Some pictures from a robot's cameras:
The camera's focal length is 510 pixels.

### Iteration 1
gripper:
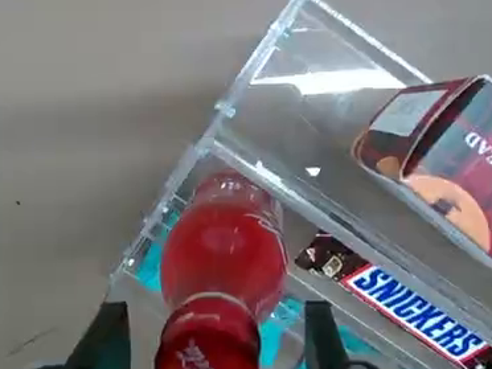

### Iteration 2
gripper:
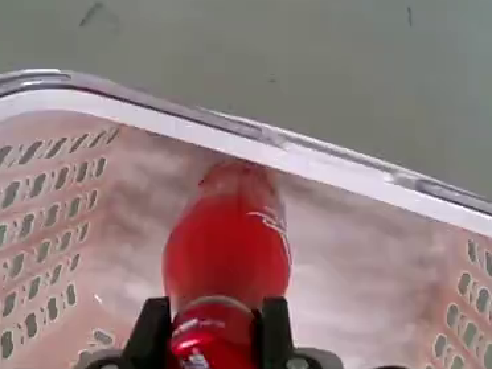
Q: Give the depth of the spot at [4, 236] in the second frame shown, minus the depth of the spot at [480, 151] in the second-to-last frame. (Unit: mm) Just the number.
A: 98
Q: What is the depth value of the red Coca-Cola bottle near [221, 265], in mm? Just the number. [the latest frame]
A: 173
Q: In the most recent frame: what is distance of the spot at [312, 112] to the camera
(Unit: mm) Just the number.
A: 333
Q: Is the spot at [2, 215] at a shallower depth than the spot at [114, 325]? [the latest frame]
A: yes
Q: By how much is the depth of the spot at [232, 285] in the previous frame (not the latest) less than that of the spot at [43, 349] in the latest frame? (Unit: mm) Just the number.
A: 152
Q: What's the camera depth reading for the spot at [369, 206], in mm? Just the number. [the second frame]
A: 339
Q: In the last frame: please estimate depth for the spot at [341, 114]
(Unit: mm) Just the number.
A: 331
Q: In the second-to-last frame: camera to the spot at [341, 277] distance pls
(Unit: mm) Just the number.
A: 305
